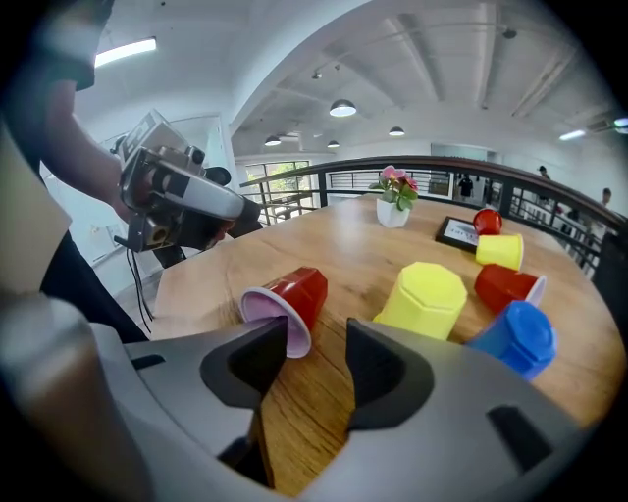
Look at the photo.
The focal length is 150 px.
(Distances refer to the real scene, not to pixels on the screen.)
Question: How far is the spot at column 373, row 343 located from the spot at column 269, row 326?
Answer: 0.059 m.

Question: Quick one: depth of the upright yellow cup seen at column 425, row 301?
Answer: 0.074 m.

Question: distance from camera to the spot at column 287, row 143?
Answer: 4.636 m.

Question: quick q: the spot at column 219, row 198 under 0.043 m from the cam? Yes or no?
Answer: No.

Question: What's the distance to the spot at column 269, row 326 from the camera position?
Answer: 0.080 m.

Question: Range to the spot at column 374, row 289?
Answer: 0.188 m.

